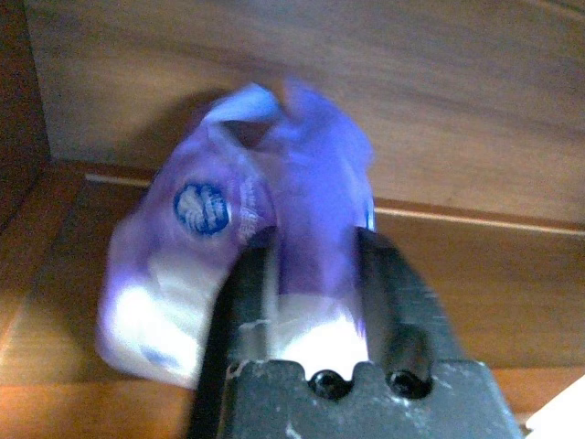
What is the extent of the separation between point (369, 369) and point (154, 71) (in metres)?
0.219

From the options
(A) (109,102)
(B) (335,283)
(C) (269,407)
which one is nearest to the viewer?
(C) (269,407)

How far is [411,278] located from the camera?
0.092m

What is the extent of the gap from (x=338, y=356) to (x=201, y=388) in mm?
46

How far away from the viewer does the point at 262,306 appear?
78 mm

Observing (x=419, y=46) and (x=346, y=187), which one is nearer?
(x=346, y=187)

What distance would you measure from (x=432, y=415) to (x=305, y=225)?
0.207 ft

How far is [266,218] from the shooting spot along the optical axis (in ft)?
0.395

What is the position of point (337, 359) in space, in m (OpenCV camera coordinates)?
(0.013, 0.039, 0.101)

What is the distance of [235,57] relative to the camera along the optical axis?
0.222 m

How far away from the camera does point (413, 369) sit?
0.072m

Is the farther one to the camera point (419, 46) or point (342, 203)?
point (419, 46)

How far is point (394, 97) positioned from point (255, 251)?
0.206m

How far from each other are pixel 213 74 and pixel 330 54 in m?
0.076

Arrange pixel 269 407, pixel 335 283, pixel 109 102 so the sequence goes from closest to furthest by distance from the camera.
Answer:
1. pixel 269 407
2. pixel 335 283
3. pixel 109 102

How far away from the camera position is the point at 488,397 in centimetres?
5.9

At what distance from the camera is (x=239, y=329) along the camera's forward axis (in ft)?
0.234

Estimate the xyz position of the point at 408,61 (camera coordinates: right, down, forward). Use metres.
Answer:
(0.080, -0.110, 0.249)

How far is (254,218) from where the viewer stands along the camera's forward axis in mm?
121

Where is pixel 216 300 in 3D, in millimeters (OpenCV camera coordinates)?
(-18, 19, 84)

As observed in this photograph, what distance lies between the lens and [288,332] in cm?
10.1

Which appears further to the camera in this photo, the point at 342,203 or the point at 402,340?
the point at 342,203

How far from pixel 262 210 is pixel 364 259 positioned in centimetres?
3.7
